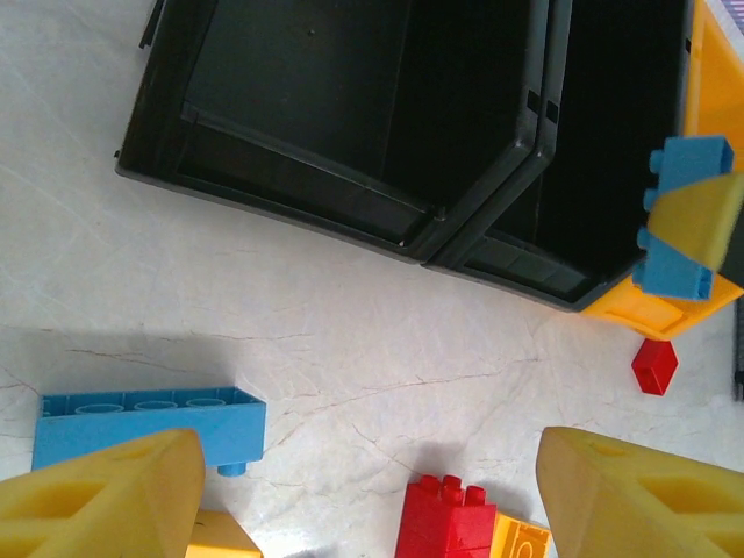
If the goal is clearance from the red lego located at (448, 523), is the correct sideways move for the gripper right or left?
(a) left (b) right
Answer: (a) left
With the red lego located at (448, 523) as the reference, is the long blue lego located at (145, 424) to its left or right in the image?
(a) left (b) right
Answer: (a) left
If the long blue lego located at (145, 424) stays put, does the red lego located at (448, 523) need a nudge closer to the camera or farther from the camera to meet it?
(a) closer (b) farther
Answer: (a) closer
